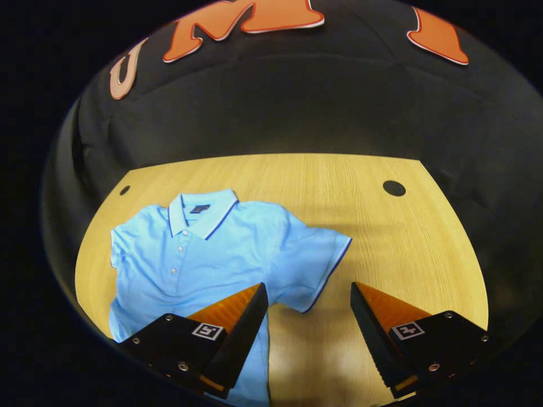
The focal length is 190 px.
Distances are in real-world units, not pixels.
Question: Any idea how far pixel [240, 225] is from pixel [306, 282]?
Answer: 14.5 cm

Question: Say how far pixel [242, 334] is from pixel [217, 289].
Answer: 15.1 cm

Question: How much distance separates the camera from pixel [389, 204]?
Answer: 27.1 cm

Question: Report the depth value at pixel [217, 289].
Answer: 21.4 cm

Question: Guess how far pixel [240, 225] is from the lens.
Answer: 29.1 cm

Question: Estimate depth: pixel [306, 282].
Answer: 20.8 cm

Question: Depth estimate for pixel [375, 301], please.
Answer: 9.2 cm

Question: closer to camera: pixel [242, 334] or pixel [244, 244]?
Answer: pixel [242, 334]

